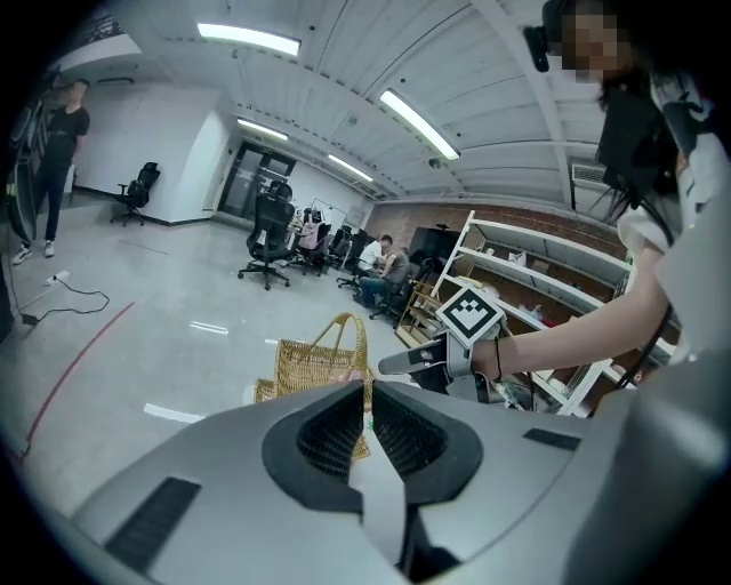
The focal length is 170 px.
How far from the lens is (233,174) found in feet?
11.609

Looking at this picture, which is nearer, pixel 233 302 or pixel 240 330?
pixel 240 330

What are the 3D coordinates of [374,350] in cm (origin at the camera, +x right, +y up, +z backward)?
(6.0, -55.6, -172.7)

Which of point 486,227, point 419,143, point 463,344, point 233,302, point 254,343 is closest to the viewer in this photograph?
point 463,344

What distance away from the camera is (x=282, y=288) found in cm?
206.6

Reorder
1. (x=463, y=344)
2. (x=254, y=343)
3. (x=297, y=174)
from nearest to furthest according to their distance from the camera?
(x=463, y=344), (x=254, y=343), (x=297, y=174)

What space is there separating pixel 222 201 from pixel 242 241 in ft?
7.435

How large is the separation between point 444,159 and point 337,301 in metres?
2.985

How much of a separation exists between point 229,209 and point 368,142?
4.188 m

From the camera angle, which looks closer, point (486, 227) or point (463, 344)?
point (463, 344)

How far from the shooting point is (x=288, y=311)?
5.494 ft

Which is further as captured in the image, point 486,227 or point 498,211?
point 498,211

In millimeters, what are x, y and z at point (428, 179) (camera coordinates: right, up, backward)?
(1321, 2542, -3232)

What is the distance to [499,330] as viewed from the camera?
0.205 meters

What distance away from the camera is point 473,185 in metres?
2.623

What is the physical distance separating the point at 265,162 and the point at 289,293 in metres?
4.585

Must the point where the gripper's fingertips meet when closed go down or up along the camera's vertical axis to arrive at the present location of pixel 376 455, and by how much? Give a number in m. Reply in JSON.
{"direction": "down", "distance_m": 0.370}

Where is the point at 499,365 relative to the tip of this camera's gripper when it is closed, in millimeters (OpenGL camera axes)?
(167, -38, -78)

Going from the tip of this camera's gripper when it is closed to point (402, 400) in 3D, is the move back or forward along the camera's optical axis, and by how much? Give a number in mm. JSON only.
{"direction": "back", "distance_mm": 33}

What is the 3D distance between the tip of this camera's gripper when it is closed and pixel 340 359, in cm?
28.4

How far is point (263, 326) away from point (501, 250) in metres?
3.042

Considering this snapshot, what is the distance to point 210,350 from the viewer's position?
829mm

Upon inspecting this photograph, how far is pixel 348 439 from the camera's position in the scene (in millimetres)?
78

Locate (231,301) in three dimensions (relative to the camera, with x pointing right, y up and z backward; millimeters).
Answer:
(-1257, -44, -1342)

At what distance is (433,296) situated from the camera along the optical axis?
2.256m

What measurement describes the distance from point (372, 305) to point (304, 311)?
129.1 centimetres

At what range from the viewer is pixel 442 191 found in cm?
332.0
